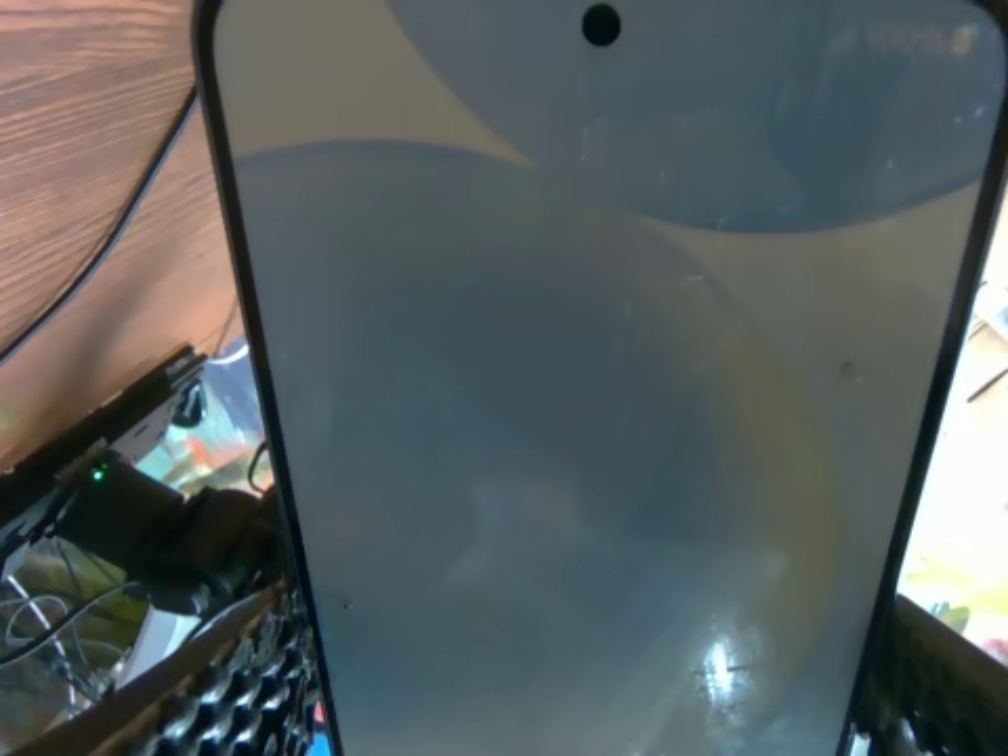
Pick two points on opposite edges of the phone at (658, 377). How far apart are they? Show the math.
Real size: about 7.4 cm
Edges: (257, 377), (952, 377)
Size in the image = 952 - 257 = 695 px
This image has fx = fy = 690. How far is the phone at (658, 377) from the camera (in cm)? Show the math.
Distance from the camera = focal length * real size / size in the image = 690 * 7.4 / 695 = 7.3 cm
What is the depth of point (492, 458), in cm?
7.6
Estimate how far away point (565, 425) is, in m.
0.07
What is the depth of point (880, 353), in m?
0.07
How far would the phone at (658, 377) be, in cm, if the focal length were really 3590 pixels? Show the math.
Distance from the camera = focal length * real size / size in the image = 3590 * 7.4 / 695 = 38.2 cm
